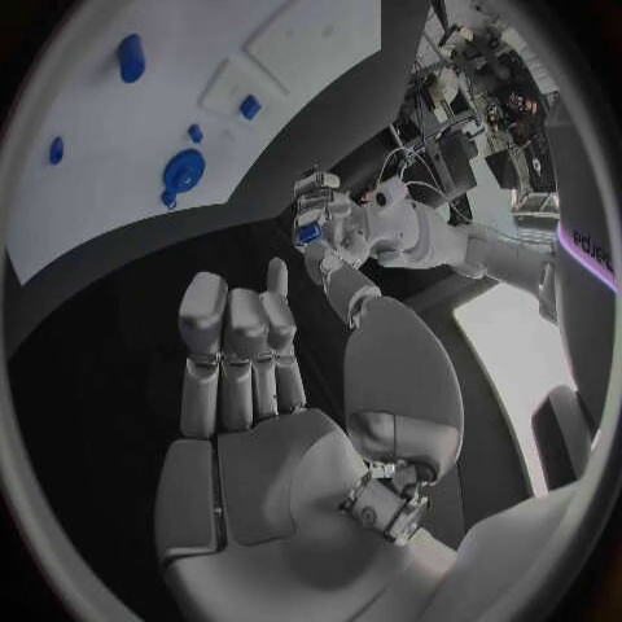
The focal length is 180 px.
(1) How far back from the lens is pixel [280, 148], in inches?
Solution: Approximately 11.7 inches.
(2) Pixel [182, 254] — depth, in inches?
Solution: Approximately 13.2 inches.
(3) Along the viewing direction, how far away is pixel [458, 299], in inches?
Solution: Approximately 81.2 inches.
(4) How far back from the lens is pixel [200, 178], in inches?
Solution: Approximately 7.6 inches.
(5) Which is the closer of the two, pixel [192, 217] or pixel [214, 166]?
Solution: Pixel [214, 166].
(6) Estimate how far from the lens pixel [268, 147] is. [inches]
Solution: Approximately 10.6 inches.
